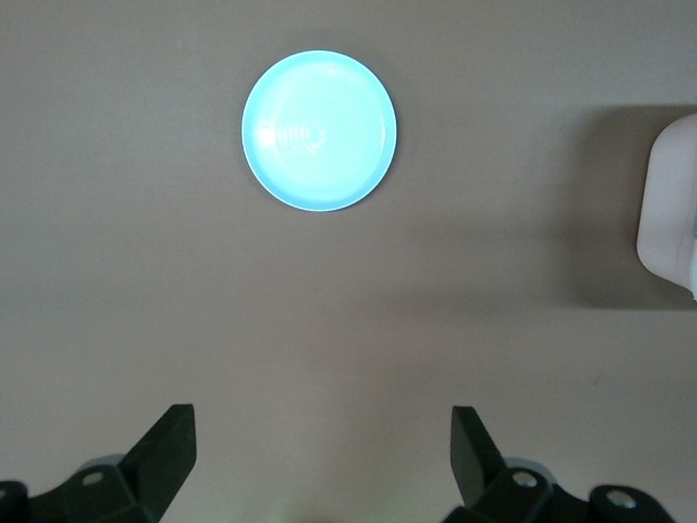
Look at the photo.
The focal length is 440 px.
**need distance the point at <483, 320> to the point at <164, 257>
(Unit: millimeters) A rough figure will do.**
433 mm

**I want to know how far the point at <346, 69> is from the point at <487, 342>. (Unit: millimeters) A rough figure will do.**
396 mm

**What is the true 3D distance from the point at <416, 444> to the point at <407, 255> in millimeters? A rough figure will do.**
280 mm

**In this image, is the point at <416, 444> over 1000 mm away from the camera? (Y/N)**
N

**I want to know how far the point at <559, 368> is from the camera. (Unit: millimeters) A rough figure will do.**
596 mm

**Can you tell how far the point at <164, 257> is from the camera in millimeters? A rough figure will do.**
576 mm

